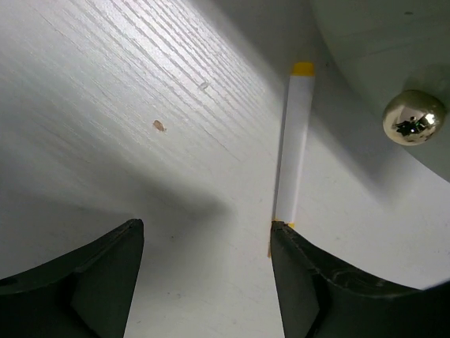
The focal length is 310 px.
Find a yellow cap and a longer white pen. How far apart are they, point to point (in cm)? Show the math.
Yellow cap: pixel (302, 69), depth ~ 16.0 cm
Longer white pen: pixel (300, 91), depth ~ 16.4 cm
Gap in the image plane ~ 1.0 cm
Depth gap = 16.4 - 16.0 = 0.4 cm
Distance = sqrt(gap in the image plane**2 + depth gap**2) = sqrt(1.0**2 + 0.4**2) = 1.1 cm
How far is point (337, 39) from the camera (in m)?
0.129
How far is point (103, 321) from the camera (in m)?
0.100
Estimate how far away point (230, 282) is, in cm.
20.4
